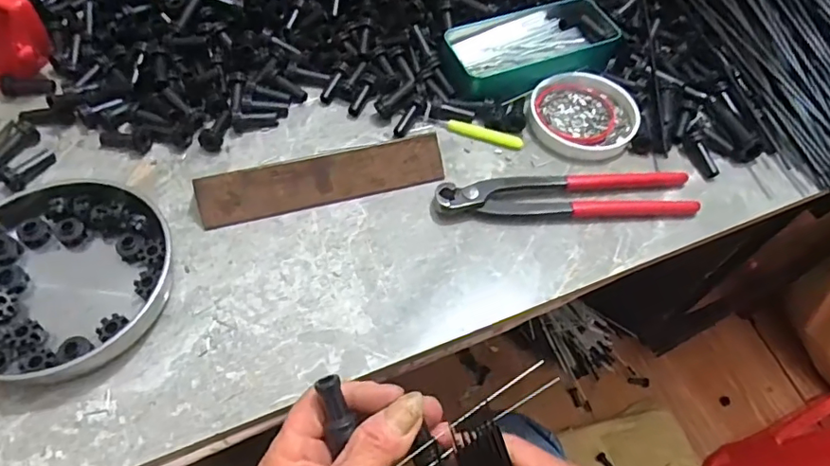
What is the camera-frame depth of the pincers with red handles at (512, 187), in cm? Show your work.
Edge pixels: (431, 202), (697, 202)
Actual span parallel to the image plane ≈ 20.0 cm
Apparent span = 697 − 431 = 266 px
Focal length ≈ 540 px
Depth = focal length × actual span / apparent span = 540 × 20.0 / 266 = 40.6 cm
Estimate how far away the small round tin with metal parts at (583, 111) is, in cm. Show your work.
Edge pixels: (526, 116), (641, 116)
Actual span parallel to the image plane ≈ 9.6 cm
Apparent span = 641 − 526 = 115 px
Depth = focal length × actual span / apparent span = 540 × 9.6 / 115 = 45.1 cm
